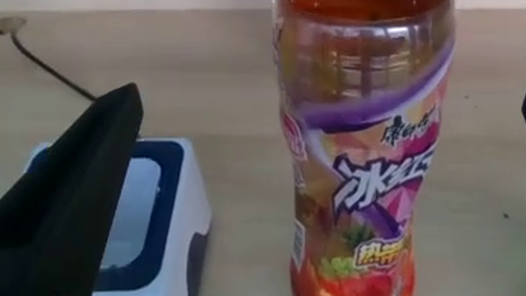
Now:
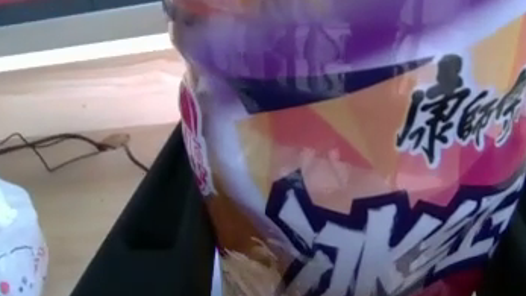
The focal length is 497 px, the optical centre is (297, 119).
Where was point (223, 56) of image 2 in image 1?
moved
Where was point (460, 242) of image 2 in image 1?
on the gripper
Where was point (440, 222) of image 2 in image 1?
on the gripper
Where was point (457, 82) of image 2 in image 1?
moved
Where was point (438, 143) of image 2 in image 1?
moved
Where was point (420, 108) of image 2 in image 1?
moved
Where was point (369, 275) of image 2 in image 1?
moved
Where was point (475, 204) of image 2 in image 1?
on the gripper
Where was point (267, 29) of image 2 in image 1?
moved
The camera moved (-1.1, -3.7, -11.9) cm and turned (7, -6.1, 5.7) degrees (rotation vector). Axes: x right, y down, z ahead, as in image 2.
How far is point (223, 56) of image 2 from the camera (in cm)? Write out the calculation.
In image 1: it moved, so can't triangulate
Estimated depth ≈ 6.7 cm
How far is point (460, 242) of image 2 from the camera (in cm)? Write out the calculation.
In image 1: it moves with the camera, so can't triangulate
Estimated depth ≈ 7.8 cm
